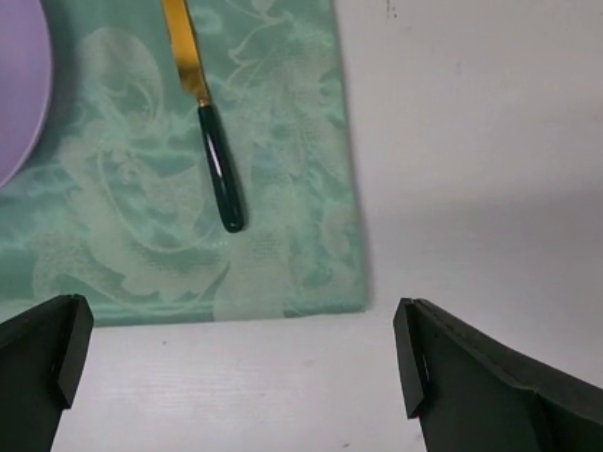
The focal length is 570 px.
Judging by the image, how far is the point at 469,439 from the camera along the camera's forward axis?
0.104 meters

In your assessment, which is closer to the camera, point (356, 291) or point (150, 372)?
point (356, 291)

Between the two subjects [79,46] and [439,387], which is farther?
[79,46]

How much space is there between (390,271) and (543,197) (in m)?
0.099

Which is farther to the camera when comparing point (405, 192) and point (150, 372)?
point (150, 372)

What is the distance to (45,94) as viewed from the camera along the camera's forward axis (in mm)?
340

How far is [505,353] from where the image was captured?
0.343ft

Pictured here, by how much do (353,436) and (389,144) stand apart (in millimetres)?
193

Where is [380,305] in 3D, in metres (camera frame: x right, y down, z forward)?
(0.050, 0.051, 0.362)

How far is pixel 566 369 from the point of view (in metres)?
0.356

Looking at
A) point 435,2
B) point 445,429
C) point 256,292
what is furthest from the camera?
point 256,292

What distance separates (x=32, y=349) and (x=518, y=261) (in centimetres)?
30.0

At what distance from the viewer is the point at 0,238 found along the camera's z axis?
0.378 meters

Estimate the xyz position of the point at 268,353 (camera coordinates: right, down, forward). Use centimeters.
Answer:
(-2.2, 8.5, 37.5)

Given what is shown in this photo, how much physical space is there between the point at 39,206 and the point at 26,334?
0.944ft

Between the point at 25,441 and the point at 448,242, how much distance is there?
28.3 centimetres

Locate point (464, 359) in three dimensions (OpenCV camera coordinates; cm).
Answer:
(3.0, 2.5, 10.7)

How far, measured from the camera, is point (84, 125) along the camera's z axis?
362mm

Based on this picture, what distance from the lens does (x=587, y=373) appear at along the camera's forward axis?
355mm

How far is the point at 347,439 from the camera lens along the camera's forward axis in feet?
1.237

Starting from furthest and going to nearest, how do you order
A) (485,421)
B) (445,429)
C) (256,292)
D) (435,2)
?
(256,292)
(435,2)
(445,429)
(485,421)

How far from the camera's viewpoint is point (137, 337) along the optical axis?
0.384m

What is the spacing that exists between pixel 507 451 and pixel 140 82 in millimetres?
324
